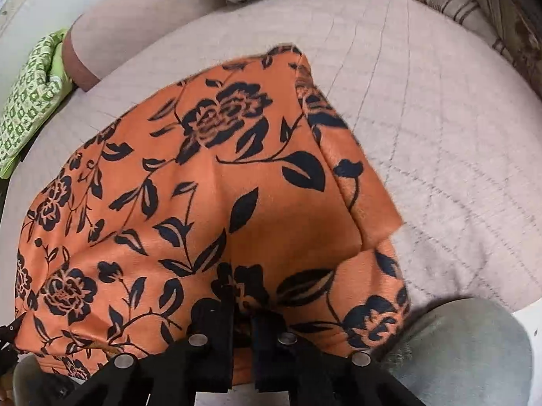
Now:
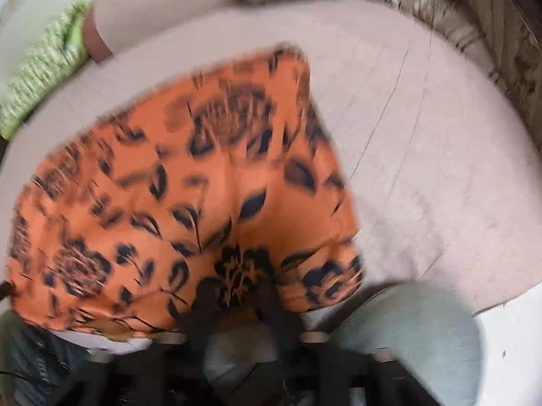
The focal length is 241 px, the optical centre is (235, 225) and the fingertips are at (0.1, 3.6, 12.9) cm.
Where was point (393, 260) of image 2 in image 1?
[438, 280]
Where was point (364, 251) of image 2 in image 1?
[406, 275]
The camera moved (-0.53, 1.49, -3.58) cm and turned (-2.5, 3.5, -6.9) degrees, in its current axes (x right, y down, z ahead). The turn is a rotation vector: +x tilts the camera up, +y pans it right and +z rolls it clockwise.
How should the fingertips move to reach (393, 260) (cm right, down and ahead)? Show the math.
Same point in image 1: (438, 280)
Lens distortion: too large to triangulate
Estimated depth: about 14.8 cm
Right of the camera: about 11.6 cm
Down from the camera: about 2.5 cm
From the fingertips = (right, down, depth) - fingertips = (11.6, 2.5, 14.8) - (0.1, 3.6, 12.9) = (11.5, -1.1, 1.9) cm
Would the fingertips close on that exact spot? no
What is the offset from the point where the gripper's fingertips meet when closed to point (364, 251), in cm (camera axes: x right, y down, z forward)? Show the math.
Same point in image 1: (406, 275)
Lens distortion: too large to triangulate
Estimated depth: about 15.7 cm
Right of the camera: about 9.4 cm
Down from the camera: about 1.9 cm
From the fingertips = (right, down, depth) - fingertips = (9.4, 1.9, 15.7) - (0.1, 3.6, 12.9) = (9.3, -1.7, 2.8) cm
Would the fingertips close on that exact spot? no
